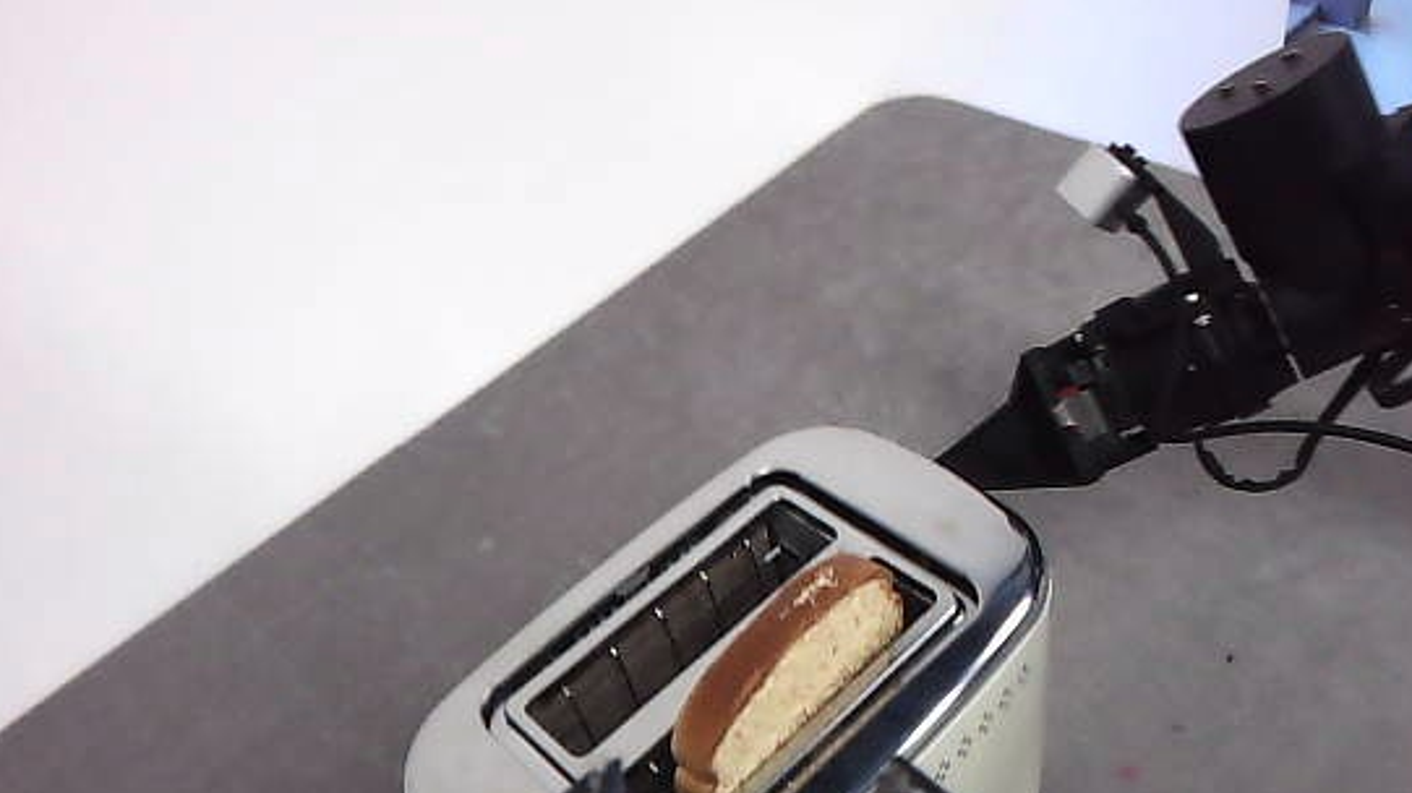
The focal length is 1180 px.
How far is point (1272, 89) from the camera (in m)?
0.459
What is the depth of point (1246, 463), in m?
0.714
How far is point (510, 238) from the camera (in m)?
0.836
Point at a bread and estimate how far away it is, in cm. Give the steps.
Position in the image: (833, 611)
Opposite edges: (676, 784), (880, 567)
Span in the image = sqrt((880 - 676)^2 + (784 - 567)^2) = 298 px
Actual span: about 10.7 cm
Depth = focal length * actual span / span in the image = 1180 * 10.7 / 298 = 42.4 cm
